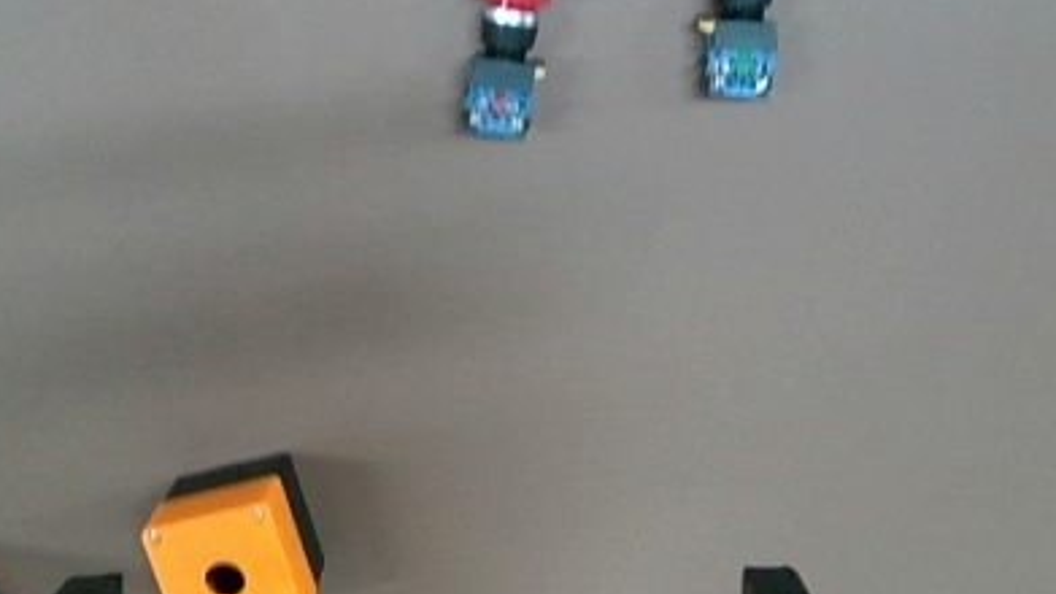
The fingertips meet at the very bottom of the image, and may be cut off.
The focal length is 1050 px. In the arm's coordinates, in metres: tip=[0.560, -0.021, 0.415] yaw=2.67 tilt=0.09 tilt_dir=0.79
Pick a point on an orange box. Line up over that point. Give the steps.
Orange box: pixel (230, 541)
Spot straight below the gripper: (496, 165)
Gap right in the picture: about -0.142 m
Gap up in the picture: about -0.193 m
Picture right, in the arm's axes = (cos(yaw), sin(yaw)) = (cos(2.67), sin(2.67)) = (-0.891, 0.454)
Picture up, in the arm's axes = (-sin(yaw), cos(yaw)) = (-0.454, -0.891)
Move = gap right * picture right + gap up * picture up = -0.142 * (-0.891, 0.454) + (-0.193) * (-0.454, -0.891) = (0.214, 0.107) m
New position = tip + move = (0.560, -0.021) + (0.214, 0.107) = (0.774, 0.086) m
Distance to move = sqrt(0.214^2 + 0.107^2) = 0.239 m
Lined up before the move (within 0.02 m)? 0.239 >= 0.02, so no
